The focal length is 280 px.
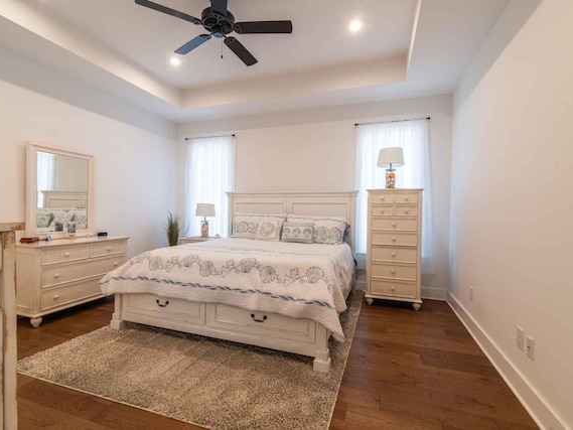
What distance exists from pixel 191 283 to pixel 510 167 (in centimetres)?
246

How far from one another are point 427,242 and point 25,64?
4911 mm

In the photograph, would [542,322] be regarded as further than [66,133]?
No

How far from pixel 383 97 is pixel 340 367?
10.7 ft

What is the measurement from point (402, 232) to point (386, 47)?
2041mm

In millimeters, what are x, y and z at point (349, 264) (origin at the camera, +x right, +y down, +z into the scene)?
(701, 550, 3177)

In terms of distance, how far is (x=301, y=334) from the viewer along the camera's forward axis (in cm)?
203

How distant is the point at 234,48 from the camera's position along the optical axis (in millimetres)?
2599

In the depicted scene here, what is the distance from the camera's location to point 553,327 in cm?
148

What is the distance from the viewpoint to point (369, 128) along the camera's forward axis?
3.90 m

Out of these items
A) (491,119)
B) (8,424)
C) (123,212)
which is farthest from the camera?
(123,212)

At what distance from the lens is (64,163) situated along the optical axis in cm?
316

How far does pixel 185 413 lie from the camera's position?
150 cm

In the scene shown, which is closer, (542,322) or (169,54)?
(542,322)

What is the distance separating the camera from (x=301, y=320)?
2.02 metres

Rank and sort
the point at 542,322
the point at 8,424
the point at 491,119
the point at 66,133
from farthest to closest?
the point at 66,133 → the point at 491,119 → the point at 542,322 → the point at 8,424

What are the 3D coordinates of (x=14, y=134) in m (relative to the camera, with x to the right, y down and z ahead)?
(-2.70, -0.80, 2.74)

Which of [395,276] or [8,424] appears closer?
[8,424]

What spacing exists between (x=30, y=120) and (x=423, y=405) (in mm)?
4188

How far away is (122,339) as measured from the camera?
2.29 meters

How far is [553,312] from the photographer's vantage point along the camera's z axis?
1486 millimetres

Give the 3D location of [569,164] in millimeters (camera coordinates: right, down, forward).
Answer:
(1354, -241, 1398)

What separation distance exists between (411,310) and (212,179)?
3.46m
